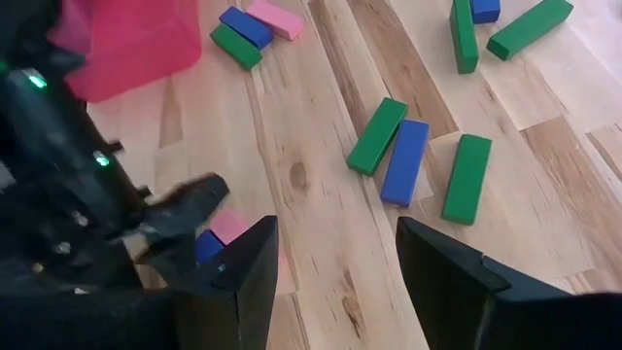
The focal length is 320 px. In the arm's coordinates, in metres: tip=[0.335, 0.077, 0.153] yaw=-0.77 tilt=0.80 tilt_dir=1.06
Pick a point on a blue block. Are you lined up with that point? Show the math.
Blue block: pixel (403, 160)
Going straight down, the gripper lands at: (382, 276)
Offset right in the picture ≈ 0.027 m
Offset up in the picture ≈ 0.093 m
Picture right, in the arm's axes = (cos(yaw), sin(yaw)) = (cos(-0.77), sin(-0.77)) = (0.718, -0.696)
Picture up, in the arm's axes = (-sin(yaw), cos(yaw)) = (0.696, 0.718)
Move = offset right * picture right + offset up * picture up = 0.027 * (0.718, -0.696) + 0.093 * (0.696, 0.718) = (0.084, 0.048) m
Target = tip + move = (0.335, 0.077) + (0.084, 0.048) = (0.419, 0.125) m
Distance to move = sqrt(0.084^2 + 0.048^2) = 0.097 m
Lined up (within 0.02 m)? 0.097 >= 0.02, so no
